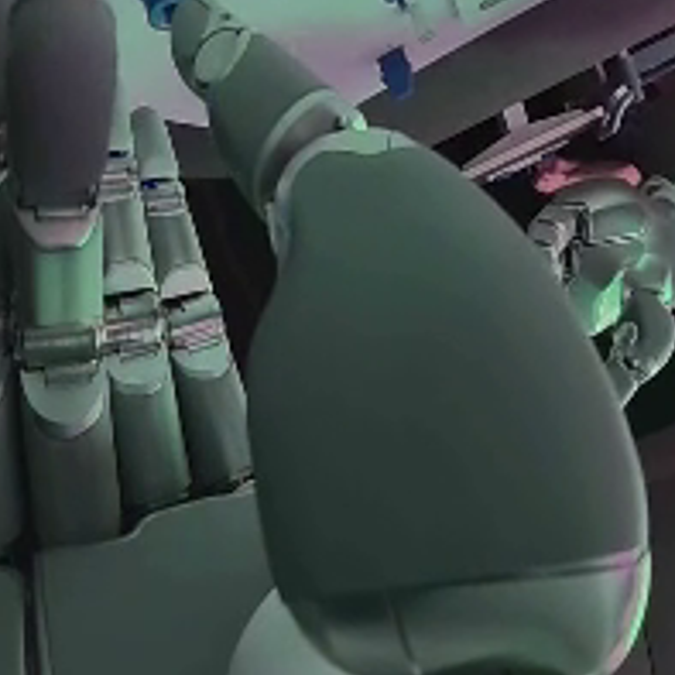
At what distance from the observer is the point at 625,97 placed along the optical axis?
1.15 m

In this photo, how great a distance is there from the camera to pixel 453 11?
0.24 metres

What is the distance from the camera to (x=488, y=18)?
0.821ft

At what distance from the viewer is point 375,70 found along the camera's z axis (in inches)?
11.28

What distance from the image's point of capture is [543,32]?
348 millimetres

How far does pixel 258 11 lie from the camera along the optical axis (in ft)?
0.55

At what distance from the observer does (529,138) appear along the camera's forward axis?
4.693 ft

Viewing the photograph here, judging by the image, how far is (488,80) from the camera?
0.43 m
